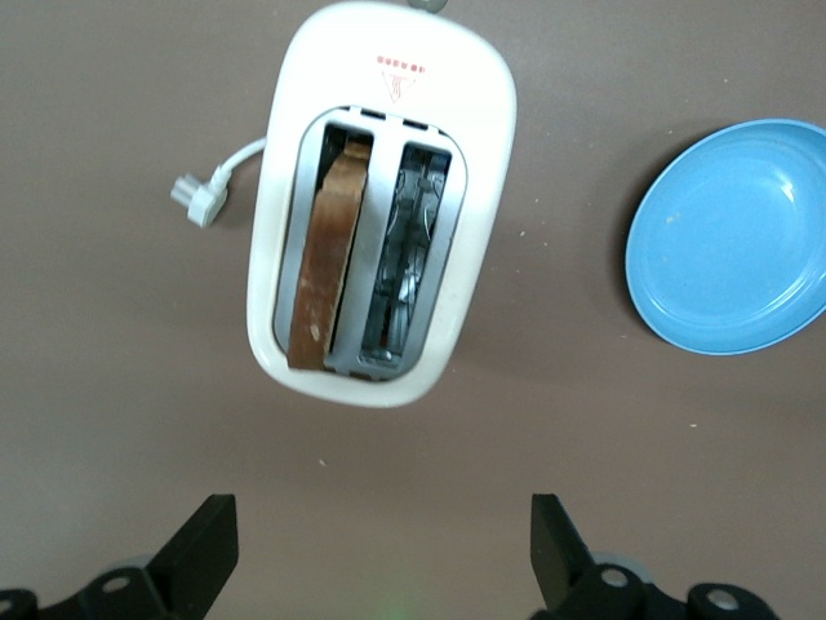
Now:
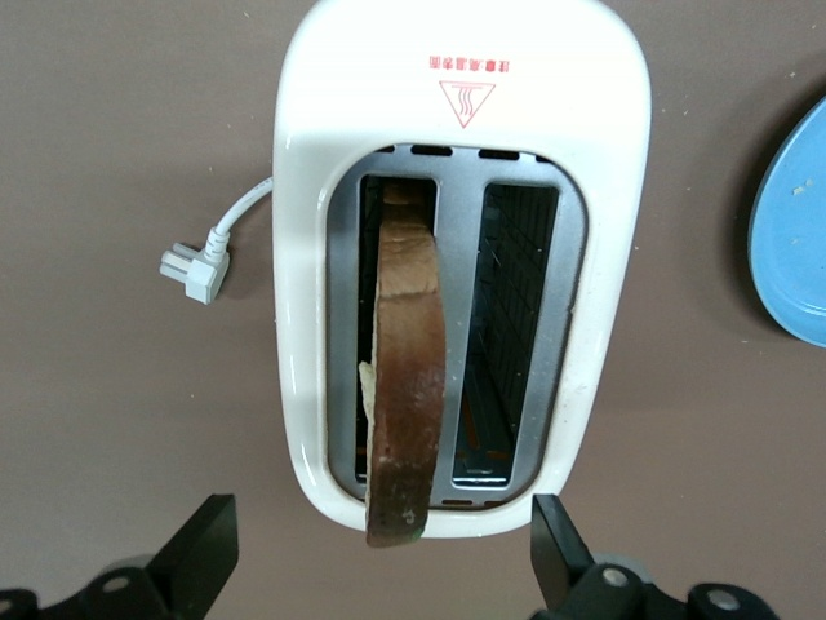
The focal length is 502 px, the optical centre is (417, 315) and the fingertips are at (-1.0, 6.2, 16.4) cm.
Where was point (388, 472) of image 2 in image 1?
[305, 293]
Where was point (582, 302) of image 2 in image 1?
[458, 233]
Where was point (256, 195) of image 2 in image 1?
[255, 148]
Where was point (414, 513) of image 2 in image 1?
[318, 329]
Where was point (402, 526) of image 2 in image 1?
[309, 339]
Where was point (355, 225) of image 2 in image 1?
[317, 157]
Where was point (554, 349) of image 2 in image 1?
[438, 266]
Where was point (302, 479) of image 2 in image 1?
[251, 335]
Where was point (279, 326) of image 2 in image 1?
[255, 226]
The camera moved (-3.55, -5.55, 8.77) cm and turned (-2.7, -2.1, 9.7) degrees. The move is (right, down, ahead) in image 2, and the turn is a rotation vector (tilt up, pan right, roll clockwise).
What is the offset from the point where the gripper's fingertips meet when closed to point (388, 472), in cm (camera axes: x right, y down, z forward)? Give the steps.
Same point in image 1: (305, 293)
Lens distortion: small
With the camera's turn undone = (305, 293) rotated by (2.7, 2.1, -9.7) degrees = (320, 287)
Shift in y = 287 - 472 = -185 px
Pixels from centre = 287 - 315 = -28 px
Depth = (focal length × move down - pixels from centre × move ahead) / shift = (502 × (-5.55) - (-28) × 8.77) / (-185) = (-2786.1 - (-245.56)) / (-185) = -2540.54 / (-185) = 13.7 cm
Right of the camera = (x - centre x) × depth / focal length = (388 - 417) × 13.7 / 502 = -0.8 cm
Down from the camera = (y - centre y) × depth / focal length = (472 - 315) × 13.7 / 502 = 4.3 cm
From the fingertips = (right, down, depth) - fingertips = (-0.8, 4.3, 13.7) - (-1.0, 6.2, 16.4) = (0.2, -1.9, -2.7) cm
Between the fingers? no
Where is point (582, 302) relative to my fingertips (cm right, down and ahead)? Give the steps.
Same point in image 1: (458, 233)
Lens distortion: small
With the camera's turn undone = (458, 233) rotated by (2.7, 2.1, -9.7) degrees = (460, 201)
Shift in x = 460 - 582 = -122 px
Pixels from centre = 460 - 417 = 43 px
Depth = (focal length × move right - pixels from centre × move ahead) / shift = (502 × (-3.55) - 43 × 8.77) / (-122) = (-1782.1 - 377.11) / (-122) = -2159.21 / (-122) = 17.7 cm
Right of the camera = (x - centre x) × depth / focal length = (582 - 417) × 17.7 / 502 = 5.8 cm
Down from the camera = (y - centre y) × depth / focal length = (302 - 315) × 17.7 / 502 = -0.5 cm
From the fingertips = (right, down, depth) - fingertips = (5.8, -0.5, 17.7) - (-1.0, 6.2, 16.4) = (6.8, -6.7, 1.3) cm
Between the fingers? no
